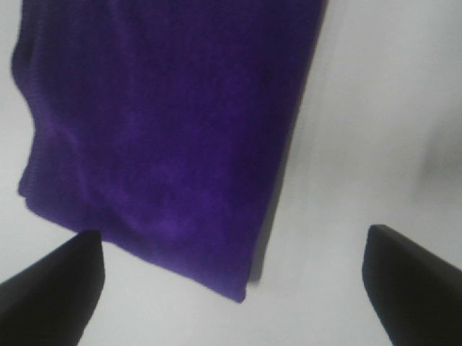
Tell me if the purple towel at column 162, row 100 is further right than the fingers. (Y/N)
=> N.
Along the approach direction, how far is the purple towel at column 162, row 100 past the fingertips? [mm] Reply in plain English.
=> Measured along the approach axis, the fingertips are short of the purple towel at column 162, row 100 by 94 mm.
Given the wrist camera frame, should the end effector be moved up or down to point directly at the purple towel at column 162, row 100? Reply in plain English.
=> For the fingers to point right at the purple towel at column 162, row 100, the wrist-cam view says move up.
